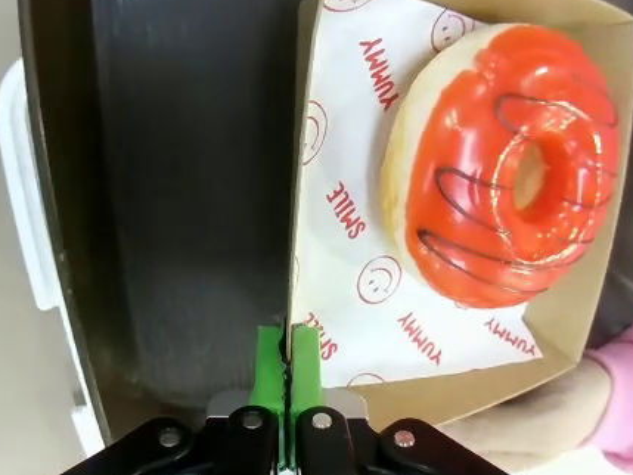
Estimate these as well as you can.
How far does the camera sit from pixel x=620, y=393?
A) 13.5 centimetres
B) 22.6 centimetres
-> B
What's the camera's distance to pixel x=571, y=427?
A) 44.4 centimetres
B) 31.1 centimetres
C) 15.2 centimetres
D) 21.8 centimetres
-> D
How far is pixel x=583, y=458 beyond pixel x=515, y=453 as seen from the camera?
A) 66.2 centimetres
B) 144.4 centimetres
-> A
